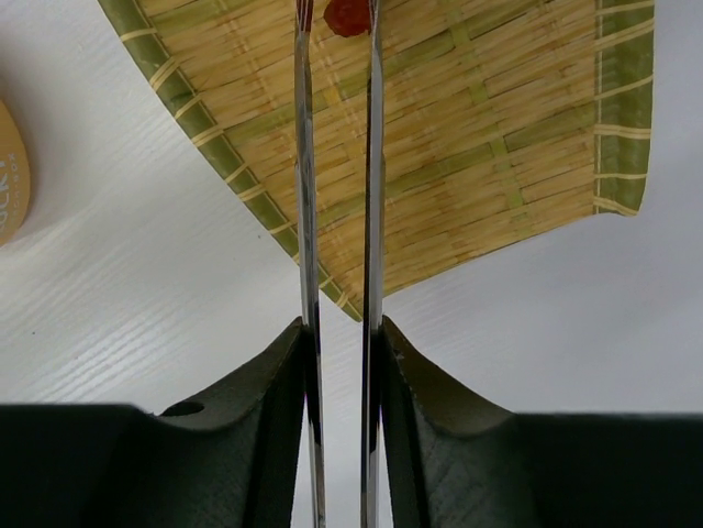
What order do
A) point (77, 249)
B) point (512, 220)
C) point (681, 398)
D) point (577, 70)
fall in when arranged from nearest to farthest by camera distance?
point (577, 70) < point (512, 220) < point (77, 249) < point (681, 398)

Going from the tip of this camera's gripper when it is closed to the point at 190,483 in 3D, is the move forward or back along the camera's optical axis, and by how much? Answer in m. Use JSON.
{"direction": "back", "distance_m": 0.099}

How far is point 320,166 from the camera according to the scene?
0.176m

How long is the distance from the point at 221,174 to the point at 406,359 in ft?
0.341

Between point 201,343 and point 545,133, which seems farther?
point 201,343

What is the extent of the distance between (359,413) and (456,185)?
15.3 cm

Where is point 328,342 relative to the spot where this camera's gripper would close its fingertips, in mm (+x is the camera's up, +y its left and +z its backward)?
(-21, 9, -89)

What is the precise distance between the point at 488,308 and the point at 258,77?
0.154 m

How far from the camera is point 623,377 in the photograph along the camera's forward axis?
239 mm

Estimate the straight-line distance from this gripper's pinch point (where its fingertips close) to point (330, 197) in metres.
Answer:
0.058

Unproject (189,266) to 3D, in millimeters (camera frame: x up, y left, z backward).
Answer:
(0, 83, -221)

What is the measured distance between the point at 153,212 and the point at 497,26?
0.559ft

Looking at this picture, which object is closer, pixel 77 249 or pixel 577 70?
pixel 577 70

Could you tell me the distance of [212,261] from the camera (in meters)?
0.219

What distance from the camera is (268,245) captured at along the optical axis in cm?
21.4

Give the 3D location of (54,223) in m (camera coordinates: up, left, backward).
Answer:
(0.022, 0.149, -0.214)

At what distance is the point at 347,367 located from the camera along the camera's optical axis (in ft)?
0.803

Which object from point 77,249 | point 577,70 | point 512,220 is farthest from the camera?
point 77,249

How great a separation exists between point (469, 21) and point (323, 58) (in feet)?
0.185

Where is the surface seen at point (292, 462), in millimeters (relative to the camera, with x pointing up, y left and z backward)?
(-51, 15, -112)

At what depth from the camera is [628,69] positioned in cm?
14.5

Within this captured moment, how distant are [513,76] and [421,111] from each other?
1.42 inches

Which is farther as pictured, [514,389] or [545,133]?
[514,389]

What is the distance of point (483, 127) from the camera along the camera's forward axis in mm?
168

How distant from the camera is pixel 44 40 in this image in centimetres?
17.7

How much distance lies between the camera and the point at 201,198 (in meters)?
0.205

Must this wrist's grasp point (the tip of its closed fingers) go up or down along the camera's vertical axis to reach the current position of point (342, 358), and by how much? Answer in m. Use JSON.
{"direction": "down", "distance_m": 0.030}
